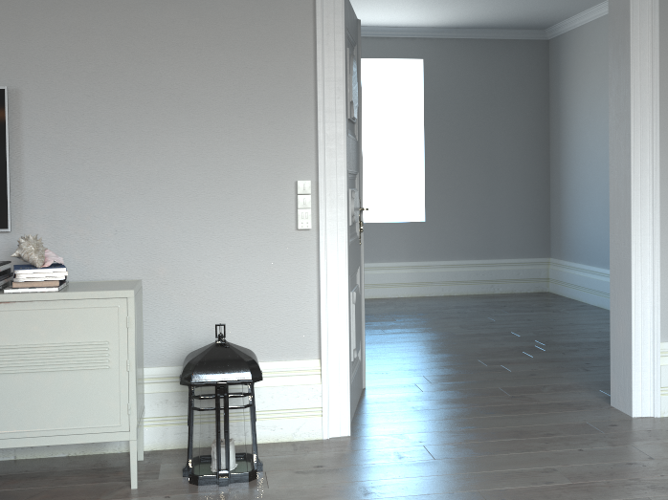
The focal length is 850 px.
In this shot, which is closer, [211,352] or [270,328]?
[211,352]

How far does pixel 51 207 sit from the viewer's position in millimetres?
3659

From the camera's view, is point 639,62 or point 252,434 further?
point 639,62

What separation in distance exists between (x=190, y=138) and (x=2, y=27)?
0.90 m

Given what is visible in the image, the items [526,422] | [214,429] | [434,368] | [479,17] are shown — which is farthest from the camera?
[479,17]

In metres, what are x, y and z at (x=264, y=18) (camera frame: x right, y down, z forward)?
(-0.31, -1.03, 3.73)

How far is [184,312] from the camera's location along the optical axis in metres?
3.77

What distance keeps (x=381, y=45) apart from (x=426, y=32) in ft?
1.58

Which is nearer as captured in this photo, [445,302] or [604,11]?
[604,11]

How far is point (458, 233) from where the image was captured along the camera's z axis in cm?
876

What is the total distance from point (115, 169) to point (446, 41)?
222 inches

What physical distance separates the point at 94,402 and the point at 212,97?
4.55ft

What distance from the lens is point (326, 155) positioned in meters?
3.79

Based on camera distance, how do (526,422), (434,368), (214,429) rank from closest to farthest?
1. (214,429)
2. (526,422)
3. (434,368)

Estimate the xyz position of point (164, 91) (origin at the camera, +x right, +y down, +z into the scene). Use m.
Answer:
(-0.74, -0.69, 3.69)

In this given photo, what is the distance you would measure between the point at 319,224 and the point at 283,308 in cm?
41

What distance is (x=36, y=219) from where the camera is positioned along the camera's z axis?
12.0ft

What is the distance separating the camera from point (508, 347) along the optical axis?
19.4 feet

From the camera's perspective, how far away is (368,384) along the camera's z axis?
192 inches

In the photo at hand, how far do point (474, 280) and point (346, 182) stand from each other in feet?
17.0

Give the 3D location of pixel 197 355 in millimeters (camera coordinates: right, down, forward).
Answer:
(-528, 406, 3329)

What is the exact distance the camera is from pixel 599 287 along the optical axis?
304 inches

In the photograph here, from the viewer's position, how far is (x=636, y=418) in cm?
409
